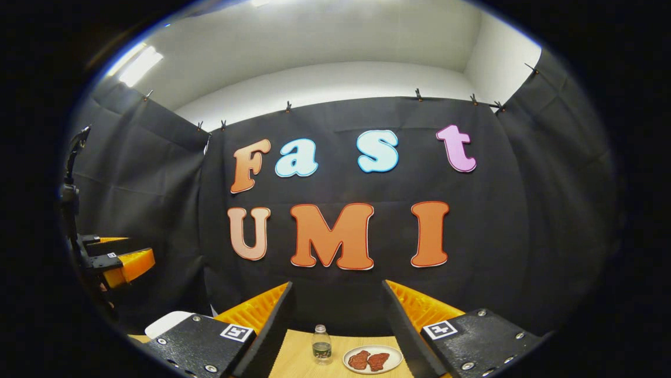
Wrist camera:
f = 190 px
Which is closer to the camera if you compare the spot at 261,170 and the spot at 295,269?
spot at 295,269
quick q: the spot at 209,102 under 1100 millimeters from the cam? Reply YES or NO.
NO
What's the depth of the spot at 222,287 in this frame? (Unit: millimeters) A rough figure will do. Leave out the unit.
848
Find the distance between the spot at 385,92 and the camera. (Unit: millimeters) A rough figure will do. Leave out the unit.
1446
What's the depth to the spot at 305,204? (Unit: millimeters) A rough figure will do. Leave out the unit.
827
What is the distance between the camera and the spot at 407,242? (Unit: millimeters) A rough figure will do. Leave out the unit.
713
